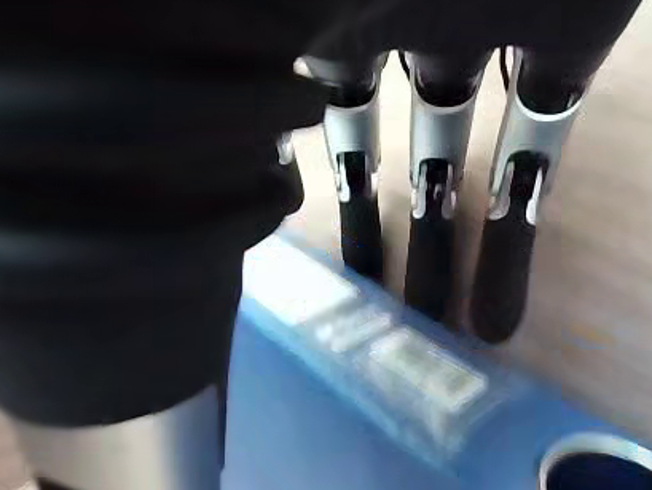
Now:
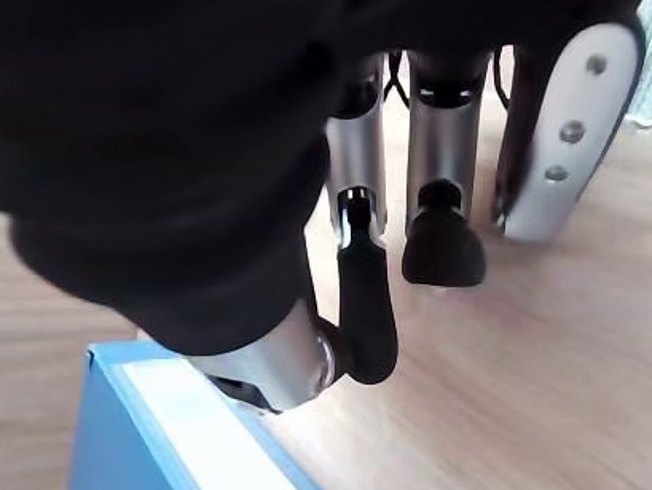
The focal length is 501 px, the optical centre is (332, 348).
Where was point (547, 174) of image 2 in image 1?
moved
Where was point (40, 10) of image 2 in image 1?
on the gripper
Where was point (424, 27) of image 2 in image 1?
on the gripper
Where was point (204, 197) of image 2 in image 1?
on the gripper
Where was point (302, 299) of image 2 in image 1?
on the gripper
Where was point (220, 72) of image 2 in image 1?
on the gripper
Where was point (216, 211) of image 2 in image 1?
on the gripper
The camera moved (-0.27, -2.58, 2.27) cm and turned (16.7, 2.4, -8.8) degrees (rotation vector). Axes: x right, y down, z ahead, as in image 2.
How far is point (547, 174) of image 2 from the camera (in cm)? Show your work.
Match in image 1: it moved, so can't triangulate
Depth by eye ≈ 9.5 cm
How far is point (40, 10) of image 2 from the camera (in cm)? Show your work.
Match in image 1: it moves with the camera, so can't triangulate
Depth by eye ≈ 4.0 cm
